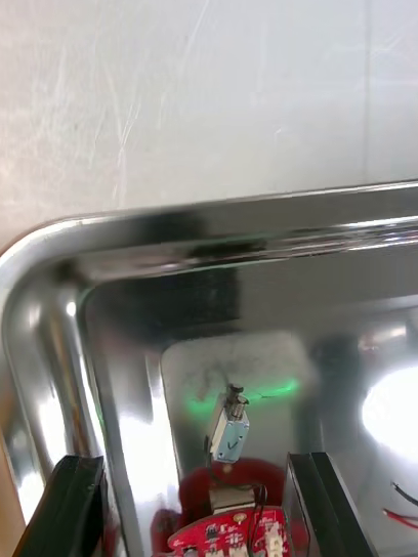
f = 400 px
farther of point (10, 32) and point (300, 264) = point (300, 264)
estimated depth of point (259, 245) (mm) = 156
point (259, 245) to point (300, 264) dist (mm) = 21
